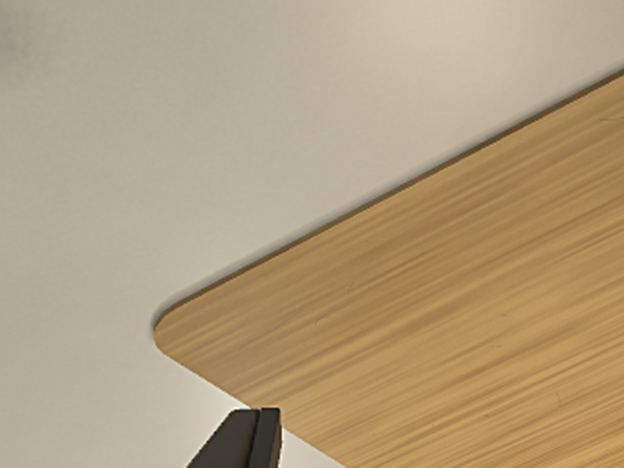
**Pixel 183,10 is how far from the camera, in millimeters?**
Close to 97 millimeters.

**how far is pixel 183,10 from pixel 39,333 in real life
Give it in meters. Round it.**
I'd say 0.08 meters.

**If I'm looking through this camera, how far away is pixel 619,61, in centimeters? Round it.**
It's 12 centimeters away.

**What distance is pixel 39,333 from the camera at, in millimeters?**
146 millimeters.

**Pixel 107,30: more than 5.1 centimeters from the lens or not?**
yep

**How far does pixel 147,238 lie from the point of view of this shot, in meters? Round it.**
I'd say 0.13 meters.

